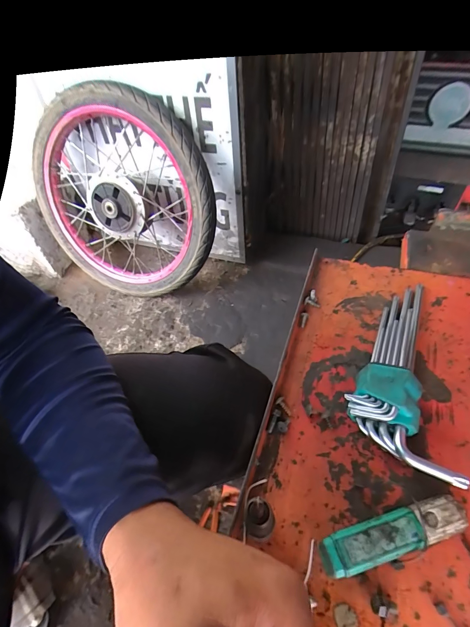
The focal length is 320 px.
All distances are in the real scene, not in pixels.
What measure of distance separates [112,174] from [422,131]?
96.4 cm

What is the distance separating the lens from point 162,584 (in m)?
0.14

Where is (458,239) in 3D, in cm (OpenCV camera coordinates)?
(30.2, -10.1, 42.7)

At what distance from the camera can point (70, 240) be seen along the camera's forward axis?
93.8cm

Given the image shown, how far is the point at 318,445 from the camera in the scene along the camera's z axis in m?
0.27

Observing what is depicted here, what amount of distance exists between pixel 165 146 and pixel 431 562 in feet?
2.58

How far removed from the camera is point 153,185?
0.85m

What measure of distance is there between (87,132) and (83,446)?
851 mm

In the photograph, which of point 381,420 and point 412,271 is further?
point 412,271

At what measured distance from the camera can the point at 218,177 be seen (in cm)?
80.5

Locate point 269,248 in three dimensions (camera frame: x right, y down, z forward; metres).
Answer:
(0.124, -0.233, 1.125)

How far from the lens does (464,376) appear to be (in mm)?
302

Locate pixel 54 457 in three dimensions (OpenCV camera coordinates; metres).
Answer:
(-0.127, 0.101, 0.222)

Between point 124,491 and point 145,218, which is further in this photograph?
point 145,218

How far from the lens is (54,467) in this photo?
220 millimetres

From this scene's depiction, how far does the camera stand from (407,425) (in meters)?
0.25

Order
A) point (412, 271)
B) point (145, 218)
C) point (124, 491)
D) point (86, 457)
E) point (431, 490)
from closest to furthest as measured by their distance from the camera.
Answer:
point (124, 491)
point (86, 457)
point (431, 490)
point (412, 271)
point (145, 218)

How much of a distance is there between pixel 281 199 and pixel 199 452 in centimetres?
97.1

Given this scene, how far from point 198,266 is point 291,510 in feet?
2.22

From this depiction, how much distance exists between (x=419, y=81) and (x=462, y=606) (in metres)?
1.05

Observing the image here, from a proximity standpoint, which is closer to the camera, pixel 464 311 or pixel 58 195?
pixel 464 311

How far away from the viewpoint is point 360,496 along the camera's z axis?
0.25 meters

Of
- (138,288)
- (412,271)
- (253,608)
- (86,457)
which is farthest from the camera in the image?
(138,288)
